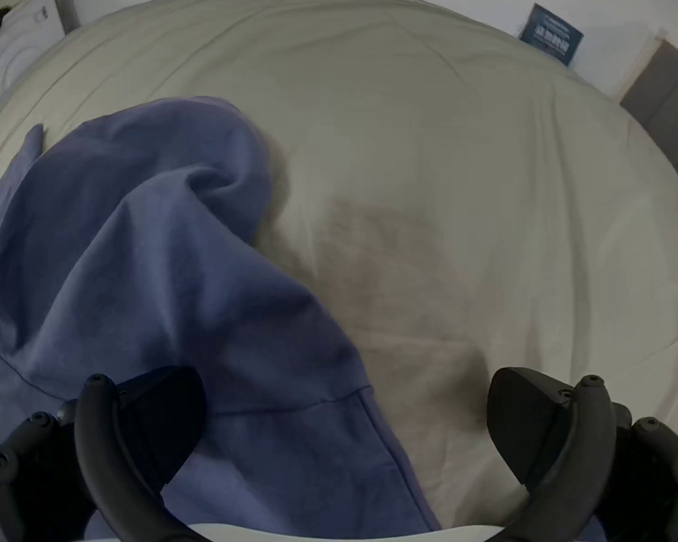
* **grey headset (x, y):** Grey headset not found.
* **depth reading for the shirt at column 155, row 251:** 71 millimeters.
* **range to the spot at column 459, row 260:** 95 millimeters.
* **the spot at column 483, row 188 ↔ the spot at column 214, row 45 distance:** 228 millimeters.
